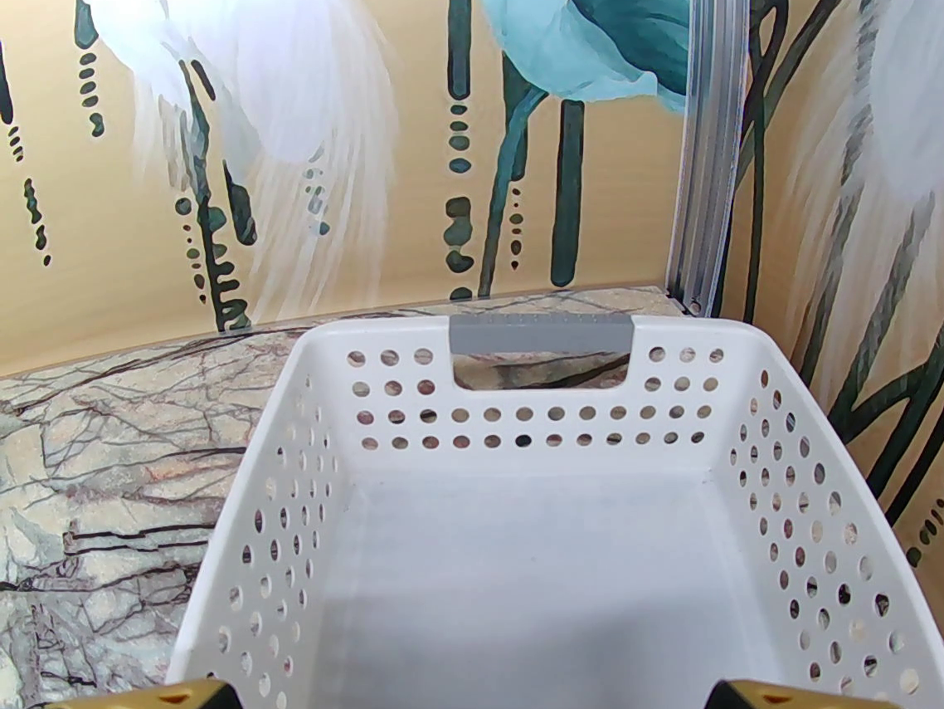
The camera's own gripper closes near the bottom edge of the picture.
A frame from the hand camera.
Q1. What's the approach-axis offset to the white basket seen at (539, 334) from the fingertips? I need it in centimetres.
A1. 16.5 centimetres.

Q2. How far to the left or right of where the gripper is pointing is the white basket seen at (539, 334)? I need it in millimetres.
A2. Right: 23 millimetres.

